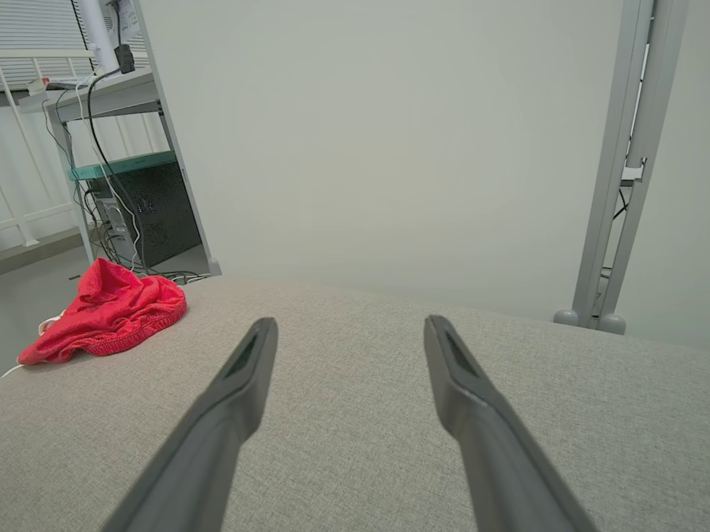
distance between the garment located at [109, 311] and the spot at [108, 58] - 1179 mm
the garment located at [109, 311] depth - 433 mm
the spot at [204, 457] observed depth - 61 mm
the spot at [112, 106] camera distance - 1201 mm
